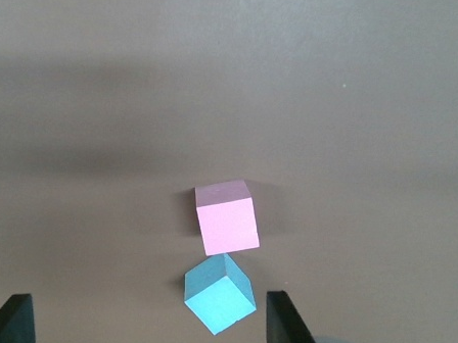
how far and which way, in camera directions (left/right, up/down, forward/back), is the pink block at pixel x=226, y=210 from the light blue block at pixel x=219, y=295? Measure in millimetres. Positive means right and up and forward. (+4, +103, -35)
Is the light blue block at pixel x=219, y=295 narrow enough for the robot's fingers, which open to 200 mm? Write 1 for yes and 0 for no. 1
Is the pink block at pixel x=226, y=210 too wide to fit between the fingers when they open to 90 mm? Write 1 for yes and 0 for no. 0
